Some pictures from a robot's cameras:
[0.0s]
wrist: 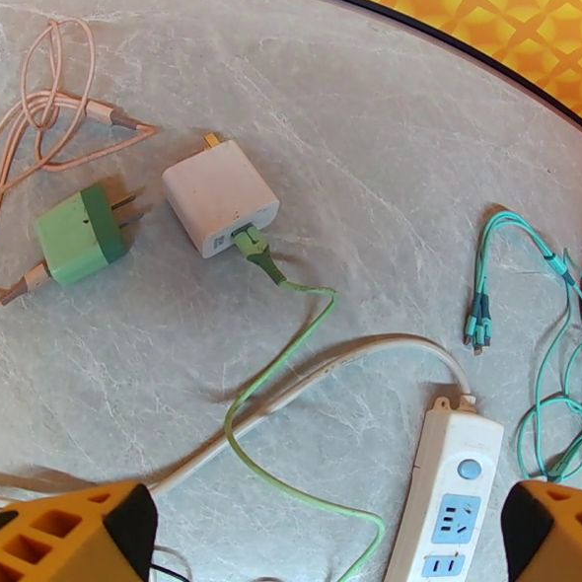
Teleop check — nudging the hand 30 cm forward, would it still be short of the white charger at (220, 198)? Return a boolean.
false

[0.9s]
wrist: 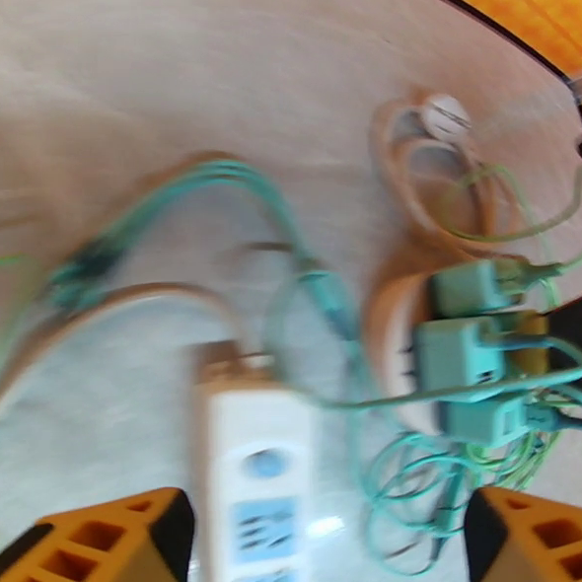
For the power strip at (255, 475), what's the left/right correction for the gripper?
3.2 cm to the left

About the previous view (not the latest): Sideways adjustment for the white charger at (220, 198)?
5.7 cm to the left

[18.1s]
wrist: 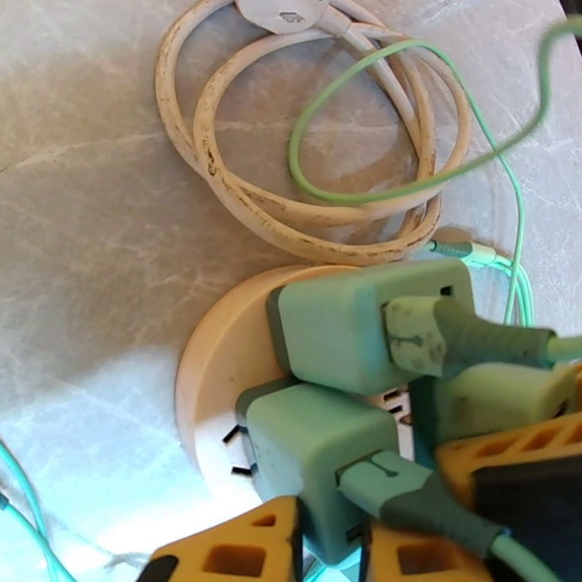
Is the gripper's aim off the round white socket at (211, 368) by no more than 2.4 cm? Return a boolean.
false

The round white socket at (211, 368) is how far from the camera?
11.1 cm

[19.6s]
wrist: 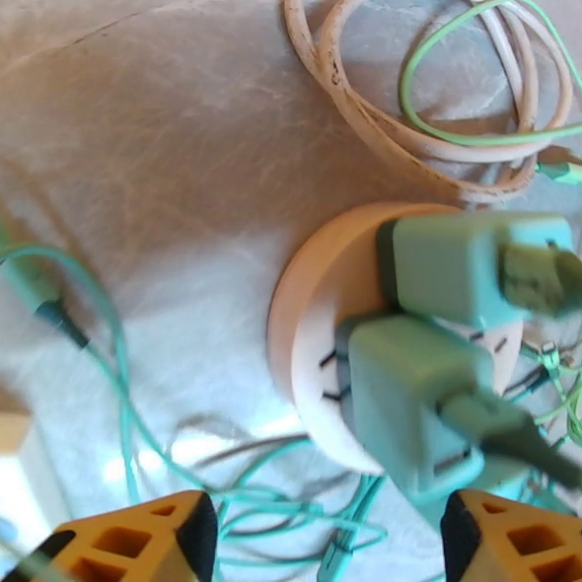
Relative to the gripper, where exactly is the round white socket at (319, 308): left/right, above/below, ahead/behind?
0.3 cm to the left; 2.6 cm up; 4.9 cm forward

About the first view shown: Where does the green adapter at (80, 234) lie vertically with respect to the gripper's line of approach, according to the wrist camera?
2.8 cm up

